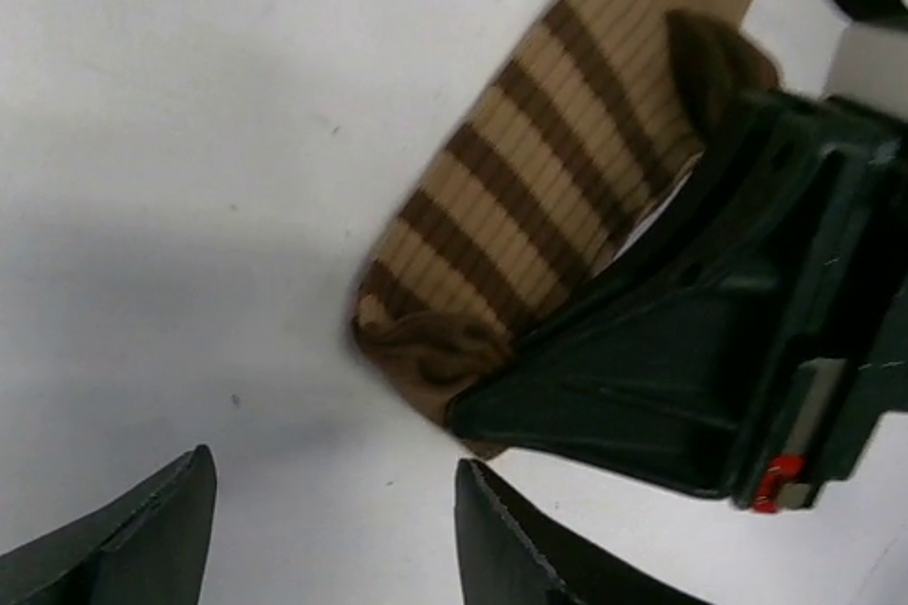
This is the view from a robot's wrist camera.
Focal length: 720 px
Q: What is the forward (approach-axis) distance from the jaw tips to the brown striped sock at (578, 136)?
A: Approx. 12.9 cm.
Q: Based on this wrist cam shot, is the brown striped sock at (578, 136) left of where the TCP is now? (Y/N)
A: N.
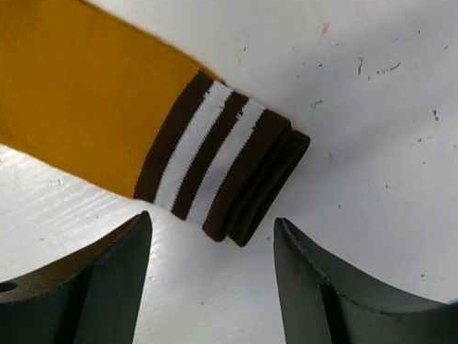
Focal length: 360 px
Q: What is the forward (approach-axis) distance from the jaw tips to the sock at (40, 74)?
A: Approx. 7.2 cm.
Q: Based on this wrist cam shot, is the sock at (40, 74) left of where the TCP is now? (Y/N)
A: Y.
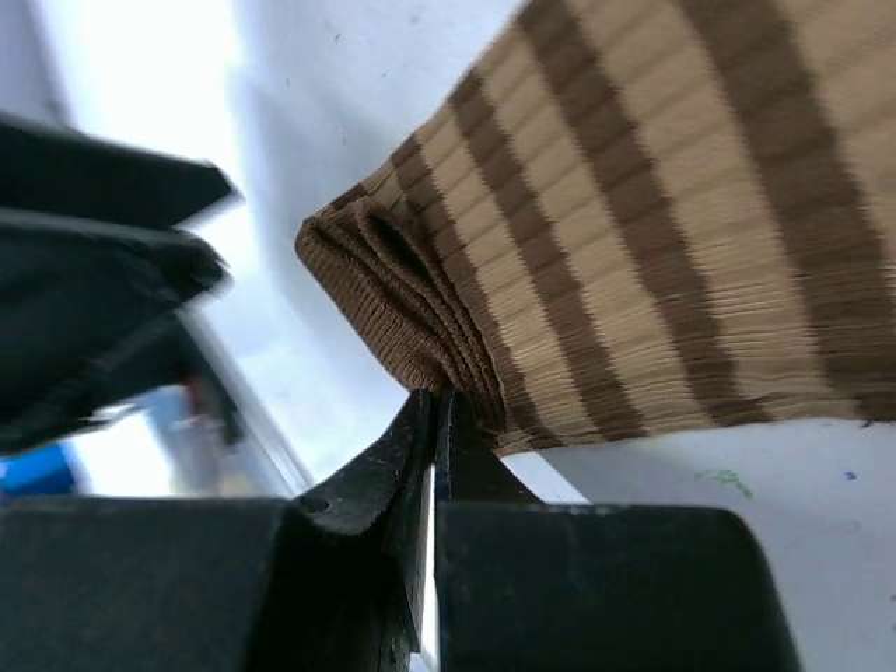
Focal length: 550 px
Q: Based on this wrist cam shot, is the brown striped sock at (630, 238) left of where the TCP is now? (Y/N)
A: N.
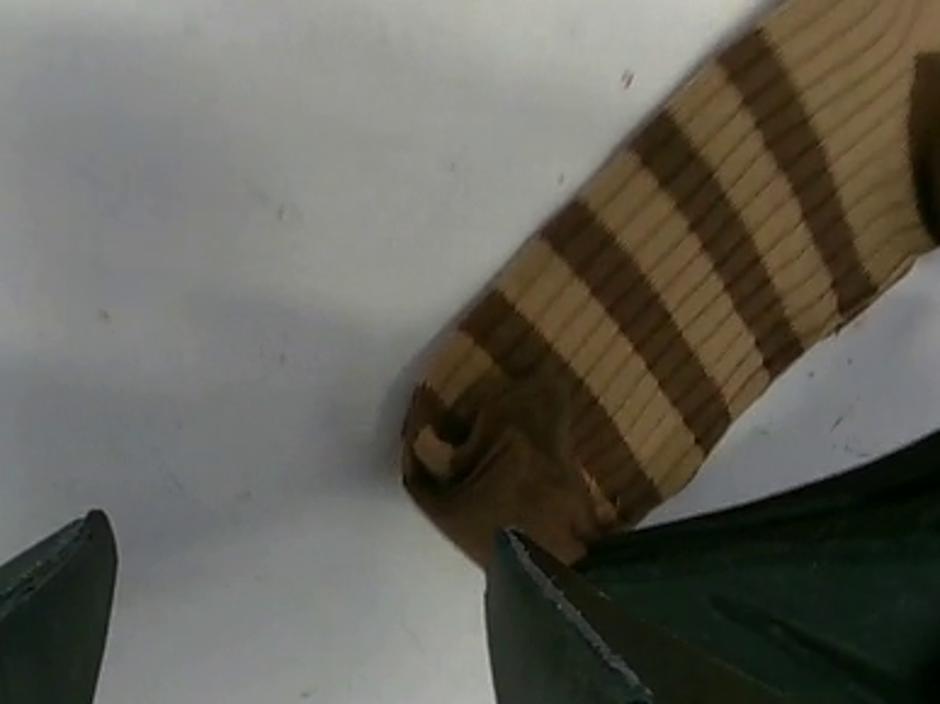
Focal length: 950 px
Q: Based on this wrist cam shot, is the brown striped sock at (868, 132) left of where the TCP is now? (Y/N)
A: N.
